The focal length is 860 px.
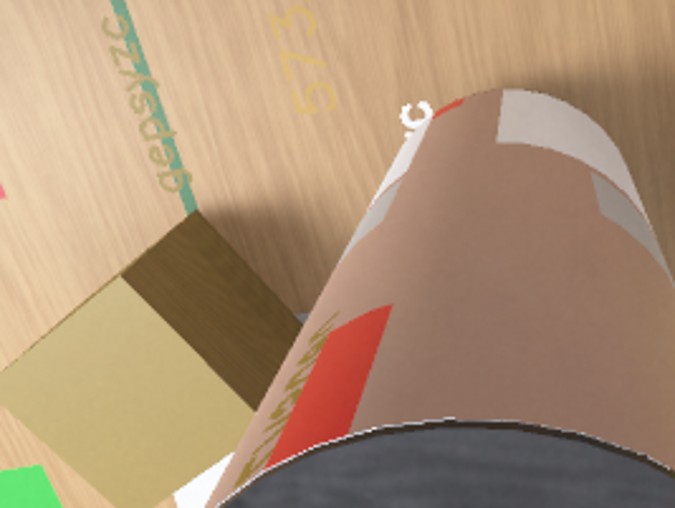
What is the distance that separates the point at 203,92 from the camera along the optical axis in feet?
0.619

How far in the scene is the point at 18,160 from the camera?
0.203 m

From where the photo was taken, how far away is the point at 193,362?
0.167 meters

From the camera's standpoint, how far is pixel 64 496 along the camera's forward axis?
236 mm

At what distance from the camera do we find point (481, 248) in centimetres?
8.7

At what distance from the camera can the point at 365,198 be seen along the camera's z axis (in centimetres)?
19.0

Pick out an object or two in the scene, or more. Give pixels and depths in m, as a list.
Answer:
- block [155,370]: 0.169 m
